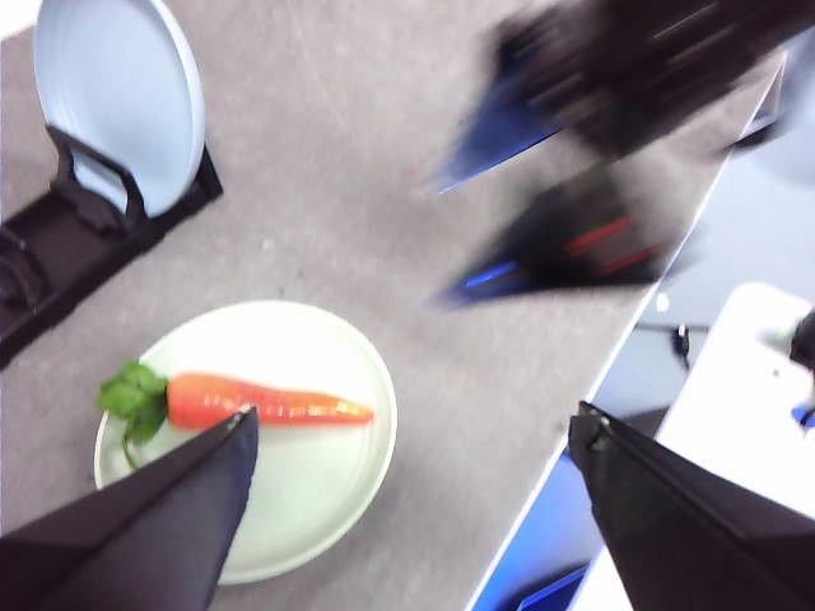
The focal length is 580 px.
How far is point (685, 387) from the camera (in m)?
0.427
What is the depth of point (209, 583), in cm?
10.7
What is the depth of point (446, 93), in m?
0.633
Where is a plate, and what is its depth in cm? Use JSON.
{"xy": [318, 474], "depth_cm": 39.6}
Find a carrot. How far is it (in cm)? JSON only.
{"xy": [201, 400], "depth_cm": 38.9}
